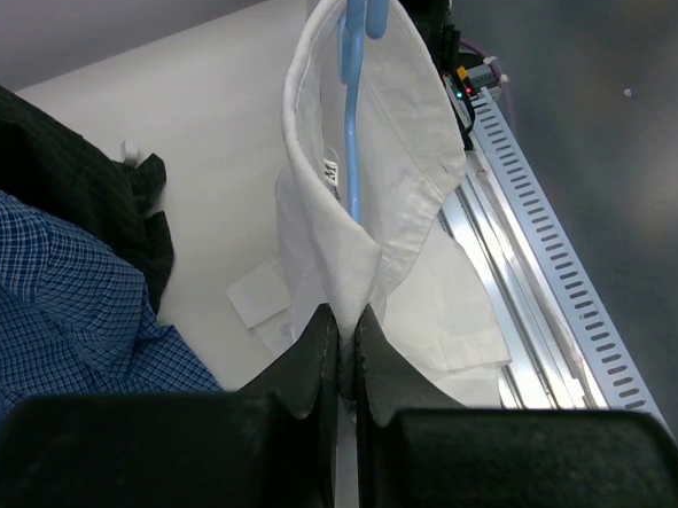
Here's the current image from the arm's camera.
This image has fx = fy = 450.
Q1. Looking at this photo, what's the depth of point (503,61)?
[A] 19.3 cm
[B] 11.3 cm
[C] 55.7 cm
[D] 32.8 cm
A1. [C]

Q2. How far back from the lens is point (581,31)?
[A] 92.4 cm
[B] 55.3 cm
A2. [B]

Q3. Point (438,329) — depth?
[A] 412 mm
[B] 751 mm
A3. [A]

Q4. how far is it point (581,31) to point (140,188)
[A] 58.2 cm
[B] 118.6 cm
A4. [A]

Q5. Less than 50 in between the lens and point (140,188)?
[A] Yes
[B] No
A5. [A]

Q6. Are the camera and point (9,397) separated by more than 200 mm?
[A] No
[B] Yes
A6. [B]

